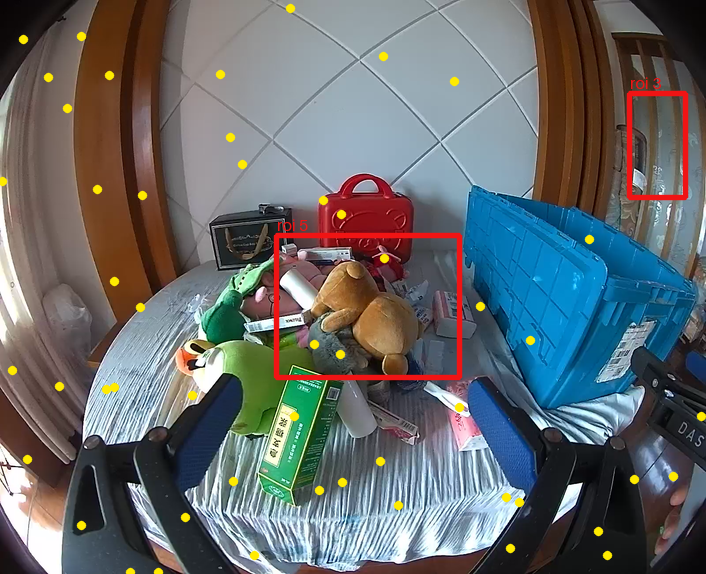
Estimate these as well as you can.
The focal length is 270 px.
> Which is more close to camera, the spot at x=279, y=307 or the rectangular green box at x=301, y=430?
Should be the rectangular green box at x=301, y=430.
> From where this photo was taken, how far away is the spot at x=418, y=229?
100 cm, roughly.
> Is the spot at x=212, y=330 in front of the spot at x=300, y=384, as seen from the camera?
Nope
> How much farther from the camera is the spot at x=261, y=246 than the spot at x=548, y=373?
The spot at x=261, y=246 is 55 cm farther back.
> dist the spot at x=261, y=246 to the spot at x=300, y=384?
Roughly 70 cm.
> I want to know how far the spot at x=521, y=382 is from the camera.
I'd say 42 cm.
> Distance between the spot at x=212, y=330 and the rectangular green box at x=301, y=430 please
Approximately 24 cm.
